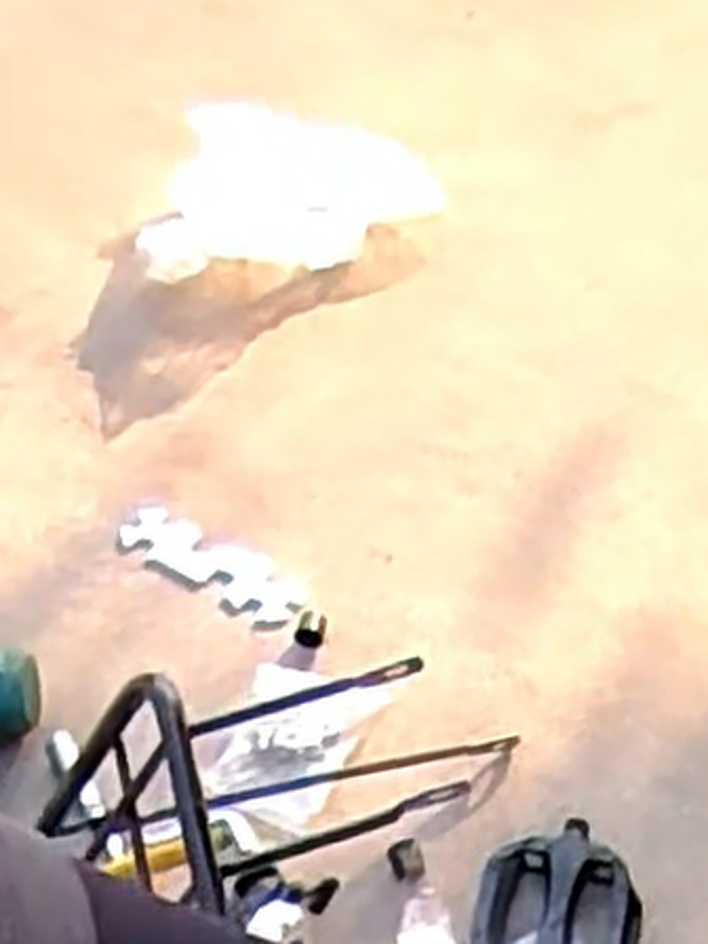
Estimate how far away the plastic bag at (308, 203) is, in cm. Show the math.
Edge pixels: (139, 230), (445, 205)
True span ≈ 22.8 cm
Span in the image = √((445 - 139)² + (230 - 205)²) = 307 px
Focal length ≈ 1440 px
Depth = focal length × true span / span in the image = 1440 × 22.8 / 307 = 106.9 cm
